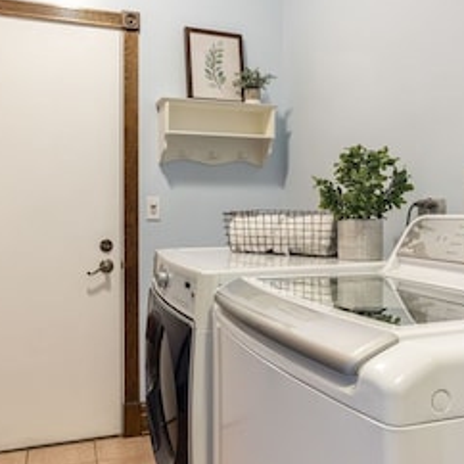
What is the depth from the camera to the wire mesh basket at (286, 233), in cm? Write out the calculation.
Edge pixels: (225, 232), (336, 234)
Actual size across the view ≈ 36.6 cm
Apparent size = √((336 - 225)² + (234 - 232)²) = 111 px
Focal length ≈ 490 px
Distance from the camera = focal length × actual size / apparent size = 490 × 36.6 / 111 = 161.6 cm
